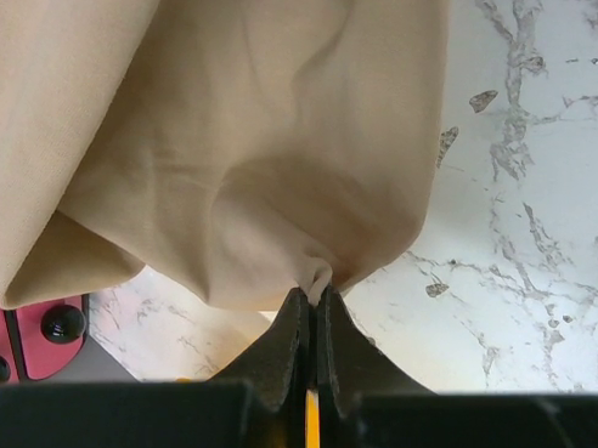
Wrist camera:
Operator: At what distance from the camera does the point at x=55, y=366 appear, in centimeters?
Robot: It's about 41.7 cm away.
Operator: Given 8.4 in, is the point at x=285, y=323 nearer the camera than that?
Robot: yes
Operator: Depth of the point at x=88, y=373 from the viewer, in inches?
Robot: 17.6 in from the camera.
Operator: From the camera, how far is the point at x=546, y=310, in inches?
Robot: Roughly 6.7 in.
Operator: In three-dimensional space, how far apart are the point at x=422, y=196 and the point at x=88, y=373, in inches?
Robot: I get 15.6 in.
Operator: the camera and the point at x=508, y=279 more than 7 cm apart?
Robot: yes
